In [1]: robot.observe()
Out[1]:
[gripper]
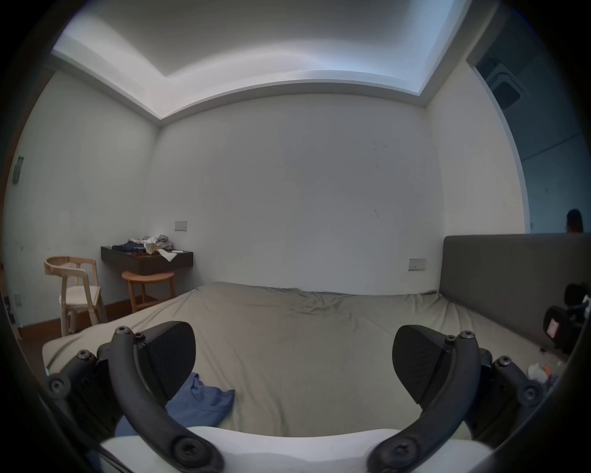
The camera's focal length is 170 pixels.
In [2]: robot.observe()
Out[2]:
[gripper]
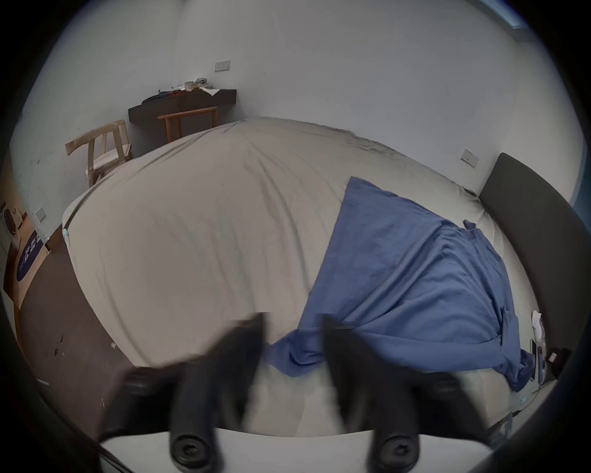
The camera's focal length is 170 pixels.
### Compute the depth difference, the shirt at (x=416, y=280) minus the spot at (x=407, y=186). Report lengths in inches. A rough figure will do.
-14 inches

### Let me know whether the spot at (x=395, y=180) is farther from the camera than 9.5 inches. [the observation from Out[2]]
yes

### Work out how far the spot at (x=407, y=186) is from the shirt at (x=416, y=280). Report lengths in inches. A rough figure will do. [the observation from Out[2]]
20 inches

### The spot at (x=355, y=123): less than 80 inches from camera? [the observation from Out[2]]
yes

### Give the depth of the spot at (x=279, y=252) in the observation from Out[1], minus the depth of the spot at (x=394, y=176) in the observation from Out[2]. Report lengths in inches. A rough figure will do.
30 inches

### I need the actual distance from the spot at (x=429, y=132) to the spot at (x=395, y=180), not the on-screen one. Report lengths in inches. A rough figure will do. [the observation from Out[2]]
34 inches

